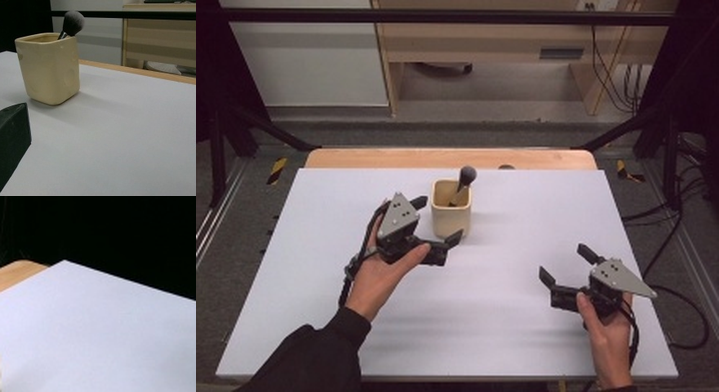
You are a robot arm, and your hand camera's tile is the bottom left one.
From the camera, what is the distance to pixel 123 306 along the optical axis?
48.0 cm

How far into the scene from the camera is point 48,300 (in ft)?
1.562

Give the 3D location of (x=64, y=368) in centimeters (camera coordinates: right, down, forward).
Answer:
(-3.6, 8.0, 35.1)

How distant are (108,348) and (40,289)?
165mm

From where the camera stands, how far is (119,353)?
0.385 m

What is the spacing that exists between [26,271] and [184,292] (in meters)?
0.610

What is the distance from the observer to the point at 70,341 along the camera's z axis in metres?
0.396

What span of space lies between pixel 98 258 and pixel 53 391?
0.922m

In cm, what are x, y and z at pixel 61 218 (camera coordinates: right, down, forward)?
(-13.9, -28.1, 125.0)

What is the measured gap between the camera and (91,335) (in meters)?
0.411

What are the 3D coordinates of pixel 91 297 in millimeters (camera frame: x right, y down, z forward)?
(-11, 5, 496)

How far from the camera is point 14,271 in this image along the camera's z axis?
1.944 ft

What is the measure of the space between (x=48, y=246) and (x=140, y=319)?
0.968m

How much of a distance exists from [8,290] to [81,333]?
0.148 meters

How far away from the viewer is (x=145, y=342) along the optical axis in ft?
1.339

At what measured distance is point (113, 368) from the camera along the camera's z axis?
1.184 feet

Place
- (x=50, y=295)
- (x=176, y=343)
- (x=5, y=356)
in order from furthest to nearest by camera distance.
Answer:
(x=50, y=295) → (x=176, y=343) → (x=5, y=356)

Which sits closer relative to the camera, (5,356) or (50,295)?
(5,356)

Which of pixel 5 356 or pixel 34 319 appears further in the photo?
pixel 34 319

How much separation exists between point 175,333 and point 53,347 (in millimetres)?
151

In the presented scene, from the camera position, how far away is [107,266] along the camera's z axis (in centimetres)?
120.7

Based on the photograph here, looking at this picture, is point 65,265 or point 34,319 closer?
point 34,319

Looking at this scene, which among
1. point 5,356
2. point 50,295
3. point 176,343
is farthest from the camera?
point 50,295
